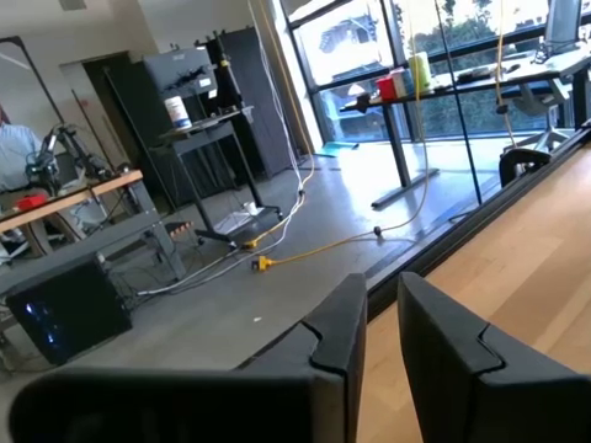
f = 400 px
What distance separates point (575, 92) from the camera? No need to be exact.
Close to 2.1 m.

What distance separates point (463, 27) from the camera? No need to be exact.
Close to 3.1 m.

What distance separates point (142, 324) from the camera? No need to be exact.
Close to 2.5 m.

